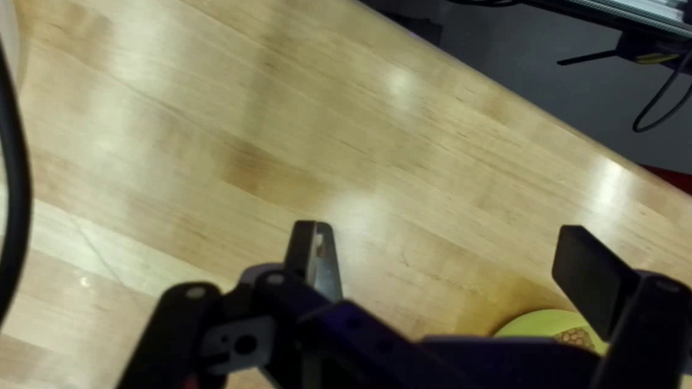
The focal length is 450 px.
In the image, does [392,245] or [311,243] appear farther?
[392,245]

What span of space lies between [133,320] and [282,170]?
0.12 metres

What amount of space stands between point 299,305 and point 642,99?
1.46m

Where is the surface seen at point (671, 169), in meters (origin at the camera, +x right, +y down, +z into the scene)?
(0.992, -0.076, 1.338)

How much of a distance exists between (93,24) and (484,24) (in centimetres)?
110.6

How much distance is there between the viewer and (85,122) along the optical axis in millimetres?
246

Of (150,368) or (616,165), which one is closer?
(150,368)

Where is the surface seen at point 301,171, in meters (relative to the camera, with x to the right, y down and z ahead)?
(-0.026, -0.014, 0.265)

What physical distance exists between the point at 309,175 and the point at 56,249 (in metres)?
0.15

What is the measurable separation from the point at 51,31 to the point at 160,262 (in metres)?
0.14

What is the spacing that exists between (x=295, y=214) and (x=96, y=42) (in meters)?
0.14

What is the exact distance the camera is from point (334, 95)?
26.0cm

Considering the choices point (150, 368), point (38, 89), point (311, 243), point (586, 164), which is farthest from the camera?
point (586, 164)

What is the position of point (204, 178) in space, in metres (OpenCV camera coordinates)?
(-0.081, -0.009, 0.259)

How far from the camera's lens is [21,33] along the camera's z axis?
235 millimetres

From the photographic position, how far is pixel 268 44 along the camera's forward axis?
0.25 meters

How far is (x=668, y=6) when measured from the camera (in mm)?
358

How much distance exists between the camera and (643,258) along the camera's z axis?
0.989ft

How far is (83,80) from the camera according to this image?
242 millimetres

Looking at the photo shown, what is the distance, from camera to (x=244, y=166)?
0.26 m

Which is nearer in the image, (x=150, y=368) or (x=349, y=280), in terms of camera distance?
(x=150, y=368)

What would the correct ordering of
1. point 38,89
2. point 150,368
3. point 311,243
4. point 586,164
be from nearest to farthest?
point 150,368
point 311,243
point 38,89
point 586,164

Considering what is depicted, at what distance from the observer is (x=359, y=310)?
96mm
